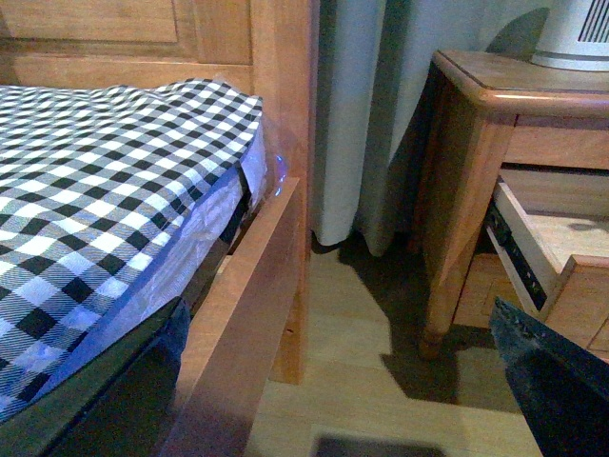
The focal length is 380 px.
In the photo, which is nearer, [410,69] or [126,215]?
[126,215]

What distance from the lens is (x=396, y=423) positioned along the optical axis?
60.7 centimetres

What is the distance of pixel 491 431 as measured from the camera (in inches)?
23.38

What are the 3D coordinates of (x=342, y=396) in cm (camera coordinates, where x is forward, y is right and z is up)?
(64.6, 6.5, -27.7)

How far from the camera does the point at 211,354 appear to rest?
19.7 cm

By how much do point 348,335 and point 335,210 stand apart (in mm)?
302

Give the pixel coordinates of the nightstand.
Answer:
(495,87)

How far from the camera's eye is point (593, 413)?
0.070 m

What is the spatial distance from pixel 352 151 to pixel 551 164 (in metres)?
0.424

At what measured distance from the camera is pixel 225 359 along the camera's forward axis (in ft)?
0.716

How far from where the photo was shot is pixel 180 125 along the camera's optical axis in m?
0.305

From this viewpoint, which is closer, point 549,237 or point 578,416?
point 578,416

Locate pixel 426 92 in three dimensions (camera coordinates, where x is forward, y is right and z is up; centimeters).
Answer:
(77.8, 25.2, 29.0)

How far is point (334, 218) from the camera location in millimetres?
924

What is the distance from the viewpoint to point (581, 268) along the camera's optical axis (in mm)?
313

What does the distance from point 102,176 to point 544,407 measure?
23.5 centimetres

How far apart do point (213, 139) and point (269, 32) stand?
143 millimetres

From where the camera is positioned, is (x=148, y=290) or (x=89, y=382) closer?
(x=89, y=382)
